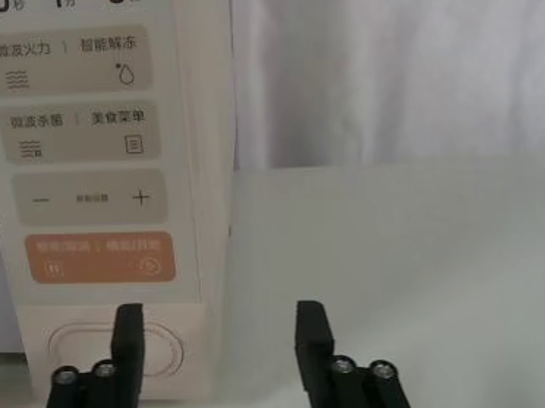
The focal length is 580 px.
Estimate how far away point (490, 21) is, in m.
0.517
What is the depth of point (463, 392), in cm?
26.2
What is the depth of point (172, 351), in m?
0.243
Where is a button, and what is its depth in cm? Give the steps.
Position in the image: (100, 195)
Edge pixels: (17, 201), (166, 195)
Size in the image = sqrt((166 - 17)^2 + (201 - 195)^2) = 149 px
Real size: about 5.8 cm
Depth = focal length * real size / size in the image = 580 * 5.8 / 149 = 22.6 cm
